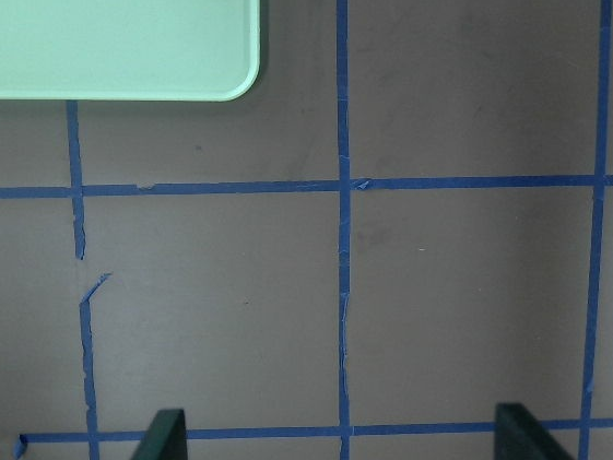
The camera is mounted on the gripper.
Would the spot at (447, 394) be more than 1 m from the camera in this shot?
No
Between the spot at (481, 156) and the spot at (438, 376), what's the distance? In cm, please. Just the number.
21
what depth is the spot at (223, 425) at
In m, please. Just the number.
0.49
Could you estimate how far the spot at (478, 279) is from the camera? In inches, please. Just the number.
19
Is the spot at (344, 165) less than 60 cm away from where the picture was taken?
Yes
